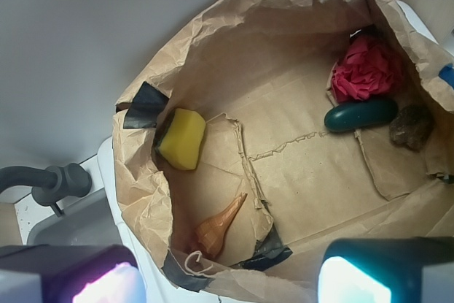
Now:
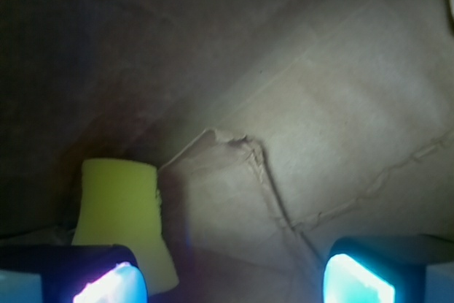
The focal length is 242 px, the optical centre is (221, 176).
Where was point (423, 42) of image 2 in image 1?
[311, 99]
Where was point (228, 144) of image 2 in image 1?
[229, 120]
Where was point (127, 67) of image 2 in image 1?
[199, 82]
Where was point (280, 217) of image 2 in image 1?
[242, 153]
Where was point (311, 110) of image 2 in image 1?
[263, 116]
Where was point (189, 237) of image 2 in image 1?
[202, 157]
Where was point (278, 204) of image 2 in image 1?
[243, 149]
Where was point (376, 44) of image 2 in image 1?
[293, 96]
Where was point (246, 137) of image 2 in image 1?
[236, 119]
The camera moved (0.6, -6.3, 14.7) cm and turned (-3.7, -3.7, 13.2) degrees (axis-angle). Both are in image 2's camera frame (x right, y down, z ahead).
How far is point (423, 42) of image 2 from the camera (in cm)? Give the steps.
Same point in image 1: (311, 99)
Lens distortion: too large to triangulate
Depth by eye ≈ 8.5 cm
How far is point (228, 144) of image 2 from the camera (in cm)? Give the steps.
Same point in image 1: (229, 120)
Lens distortion: small
Corrected for the turn = (229, 120) rotated by (3.7, 3.7, -13.2) degrees = (230, 101)
Shift in y = 101 - 144 = -43 px
Pixels from centre = 101 - 176 = -75 px
Depth = (focal length × move down - pixels from centre × move ahead) / shift = (242 × (-6.3) - (-75) × 14.7) / (-43) = (-1524.6 - (-1102.5)) / (-43) = -422.1 / (-43) = 9.8 cm
